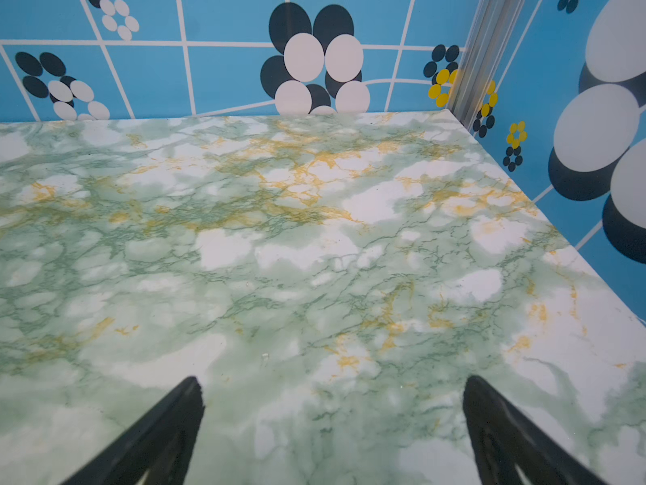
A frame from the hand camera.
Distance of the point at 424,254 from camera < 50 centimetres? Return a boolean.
true
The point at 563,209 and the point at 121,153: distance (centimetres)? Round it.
50 centimetres
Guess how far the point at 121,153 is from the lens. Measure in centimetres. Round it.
30 centimetres
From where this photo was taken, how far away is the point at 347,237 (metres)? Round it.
0.24 metres
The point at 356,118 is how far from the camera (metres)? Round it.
0.38 metres
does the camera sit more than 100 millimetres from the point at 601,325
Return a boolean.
true
